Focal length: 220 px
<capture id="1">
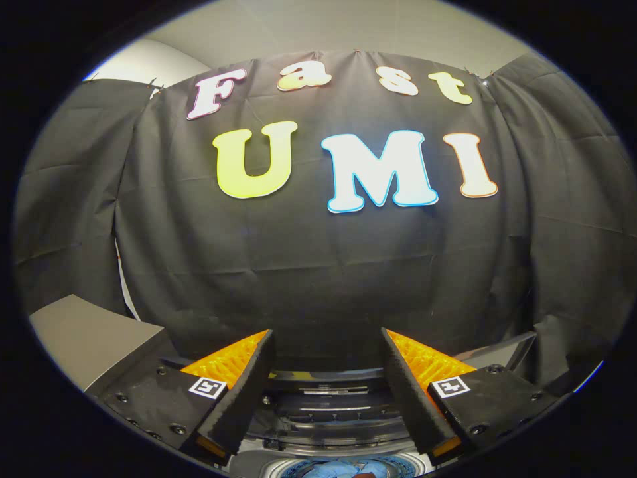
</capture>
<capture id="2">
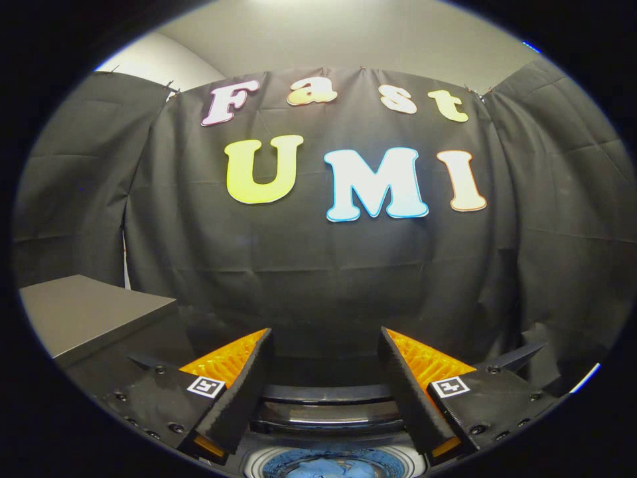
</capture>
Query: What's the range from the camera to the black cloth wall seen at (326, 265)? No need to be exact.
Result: 0.70 metres
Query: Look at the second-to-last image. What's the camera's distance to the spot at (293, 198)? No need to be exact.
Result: 0.66 metres
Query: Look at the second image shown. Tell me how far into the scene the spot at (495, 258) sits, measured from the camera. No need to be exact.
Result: 0.63 metres
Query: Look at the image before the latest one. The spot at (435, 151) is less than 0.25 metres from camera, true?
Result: no
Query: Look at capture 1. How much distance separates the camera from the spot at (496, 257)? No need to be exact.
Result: 0.59 metres
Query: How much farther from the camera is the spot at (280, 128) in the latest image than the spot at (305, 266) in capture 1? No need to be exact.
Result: 0.11 metres
